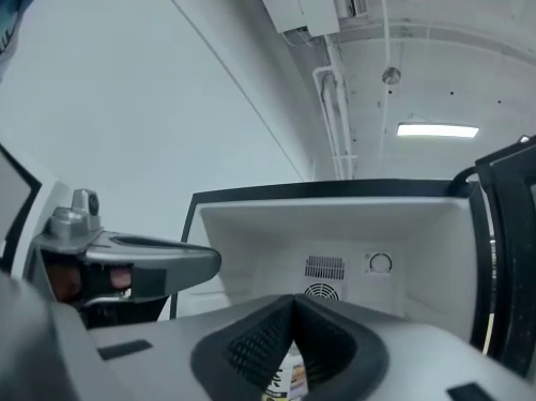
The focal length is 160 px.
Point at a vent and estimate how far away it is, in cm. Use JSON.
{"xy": [320, 266], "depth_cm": 35.6}
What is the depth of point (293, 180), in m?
1.77
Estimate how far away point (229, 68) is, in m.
0.83
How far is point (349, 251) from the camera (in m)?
0.34
